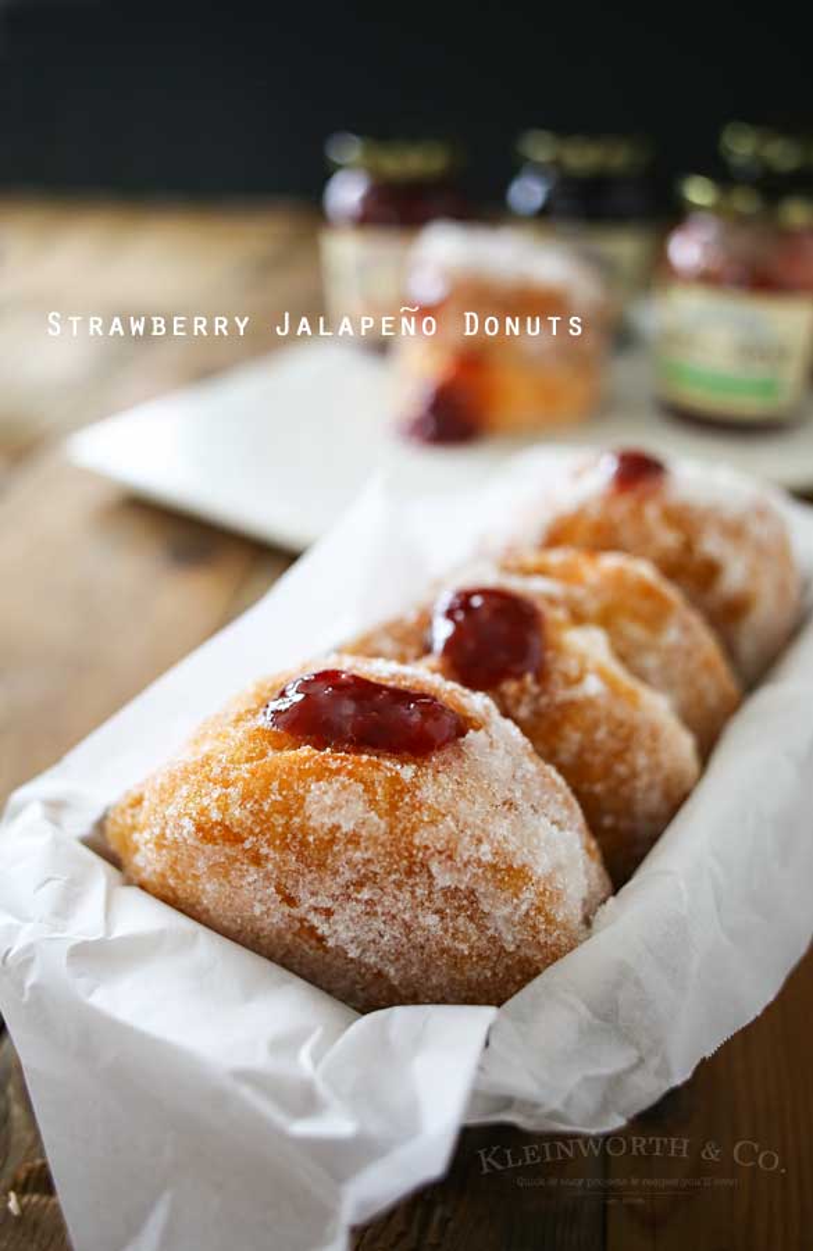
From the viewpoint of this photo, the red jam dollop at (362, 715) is 41 centimetres away.
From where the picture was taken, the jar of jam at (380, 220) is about 80 centimetres away.
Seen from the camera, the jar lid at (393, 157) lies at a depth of 80 centimetres.
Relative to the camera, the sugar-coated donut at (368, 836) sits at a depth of 40 centimetres.
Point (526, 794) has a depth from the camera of 42 centimetres.
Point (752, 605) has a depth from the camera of 51 centimetres.
